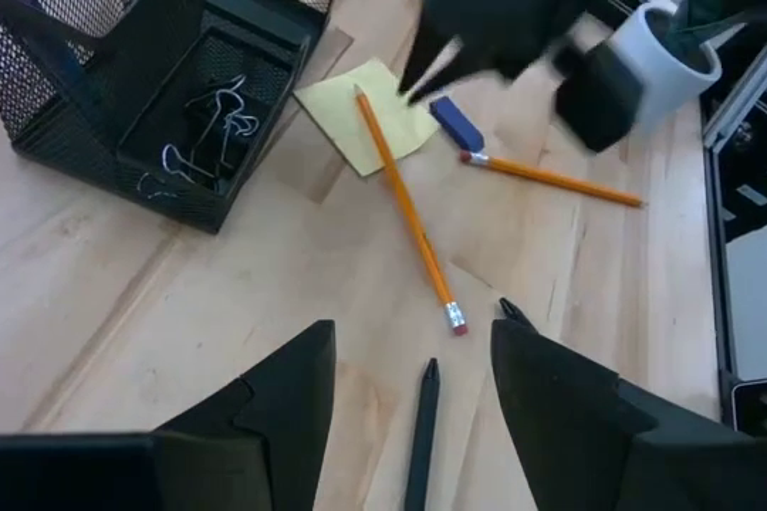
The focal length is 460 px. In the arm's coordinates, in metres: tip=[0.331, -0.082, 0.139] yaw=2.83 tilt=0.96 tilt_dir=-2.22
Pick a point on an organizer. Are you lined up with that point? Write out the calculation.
Organizer: pixel (74, 108)
Where the gripper would land if lowered vertically: (273, 432)
Offset right in the picture ≈ -0.111 m
Offset up in the picture ≈ 0.112 m
Picture right, in the arm's axes = (cos(yaw), sin(yaw)) = (cos(2.83), sin(2.83)) = (-0.952, 0.307)
Picture up, in the arm's axes = (-sin(yaw), cos(yaw)) = (-0.307, -0.952)
Move = offset right × picture right + offset up × picture up = -0.111 × (-0.952, 0.307) + 0.112 × (-0.307, -0.952) = (0.071, -0.141) m
Goal = tip + move = (0.331, -0.082) + (0.071, -0.141) = (0.402, -0.223) m
Length of the move = √(0.071² + (-0.141)²) = 0.158 m
Lined up (within 0.02 m)? 0.158 ≥ 0.02, so no
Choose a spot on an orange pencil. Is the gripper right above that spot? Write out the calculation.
Orange pencil: pixel (452, 311)
Where the gripper would land if lowered vertically: (273, 432)
Offset right in the picture ≈ 0.095 m
Offset up in the picture ≈ 0.074 m
Picture right, in the arm's axes = (cos(yaw), sin(yaw)) = (cos(2.83), sin(2.83)) = (-0.952, 0.307)
Picture up, in the arm's axes = (-sin(yaw), cos(yaw)) = (-0.307, -0.952)
Move = offset right × picture right + offset up × picture up = 0.095 × (-0.952, 0.307) + 0.074 × (-0.307, -0.952) = (-0.113, -0.041) m
Goal = tip + move = (0.331, -0.082) + (-0.113, -0.041) = (0.218, -0.123) m
Length of the move = √((-0.113)² + (-0.041)²) = 0.120 m
Lined up (within 0.02 m)? 0.120 ≥ 0.02, so no
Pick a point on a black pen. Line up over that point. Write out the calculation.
Black pen: pixel (423, 430)
Where the gripper would land if lowered vertically: (273, 432)
Offset right in the picture ≈ 0.075 m
Offset up in the picture ≈ 0.005 m
Picture right, in the arm's axes = (cos(yaw), sin(yaw)) = (cos(2.83), sin(2.83)) = (-0.952, 0.307)
Picture up, in the arm's axes = (-sin(yaw), cos(yaw)) = (-0.307, -0.952)
Move = offset right × picture right + offset up × picture up = 0.075 × (-0.952, 0.307) + 0.005 × (-0.307, -0.952) = (-0.073, 0.018) m
Goal = tip + move = (0.331, -0.082) + (-0.073, 0.018) = (0.258, -0.064) m
Length of the move = √((-0.073)² + 0.018²) = 0.075 m
Lined up already (within 0.02 m)? 0.075 ≥ 0.02, so no
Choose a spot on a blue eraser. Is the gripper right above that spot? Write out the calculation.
Blue eraser: pixel (459, 128)
Where the gripper would land if lowered vertically: (273, 432)
Offset right in the picture ≈ 0.109 m
Offset up in the picture ≈ 0.221 m
Picture right, in the arm's axes = (cos(yaw), sin(yaw)) = (cos(2.83), sin(2.83)) = (-0.952, 0.307)
Picture up, in the arm's axes = (-sin(yaw), cos(yaw)) = (-0.307, -0.952)
Move = offset right × picture right + offset up × picture up = 0.109 × (-0.952, 0.307) + 0.221 × (-0.307, -0.952) = (-0.172, -0.177) m
Goal = tip + move = (0.331, -0.082) + (-0.172, -0.177) = (0.159, -0.259) m
Length of the move = √((-0.172)² + (-0.177)²) = 0.247 m
Lined up (within 0.02 m)? 0.247 ≥ 0.02, so no
